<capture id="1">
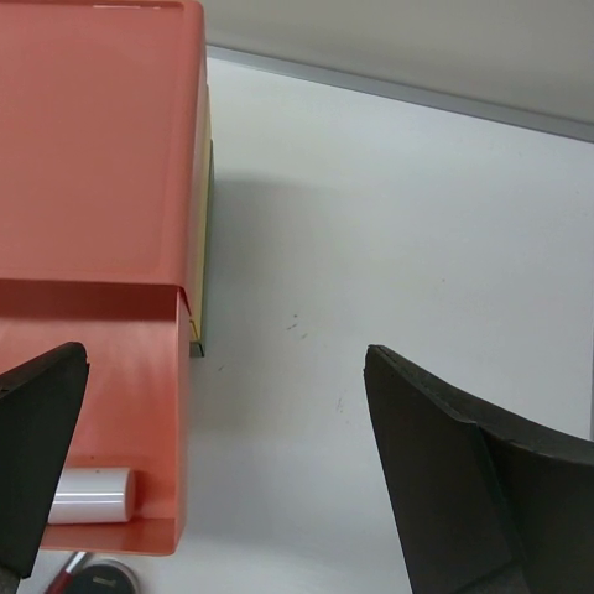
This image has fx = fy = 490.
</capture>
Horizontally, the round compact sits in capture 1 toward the left.
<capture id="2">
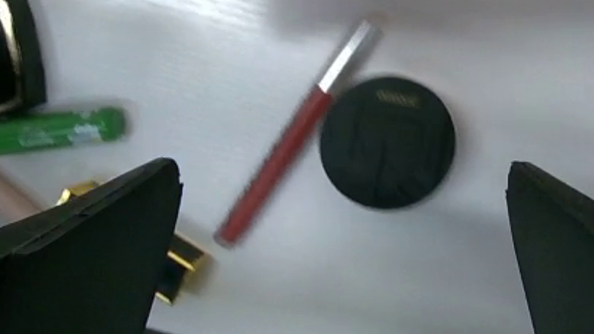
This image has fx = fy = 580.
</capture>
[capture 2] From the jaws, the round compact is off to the right as seen in the photo.
